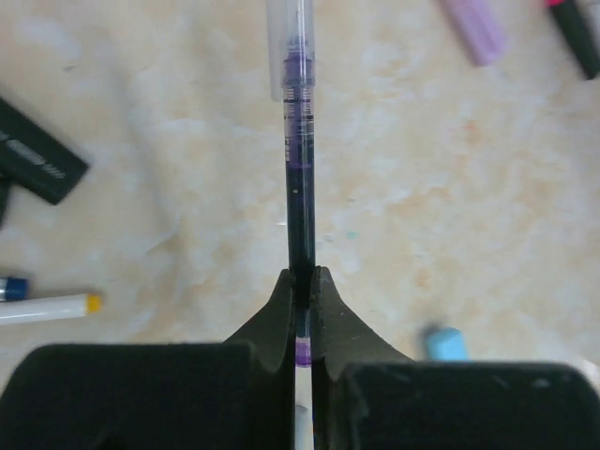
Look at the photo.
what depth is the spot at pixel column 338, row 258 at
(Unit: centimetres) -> 24.1 cm.
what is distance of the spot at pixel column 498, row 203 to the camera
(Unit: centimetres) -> 29.4 cm.
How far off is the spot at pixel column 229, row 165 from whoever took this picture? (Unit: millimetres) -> 217 mm.
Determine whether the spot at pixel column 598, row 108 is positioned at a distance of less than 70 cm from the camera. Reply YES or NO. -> YES.
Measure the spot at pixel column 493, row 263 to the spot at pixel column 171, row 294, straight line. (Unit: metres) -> 0.223 m.
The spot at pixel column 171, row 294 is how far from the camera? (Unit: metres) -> 0.203 m.
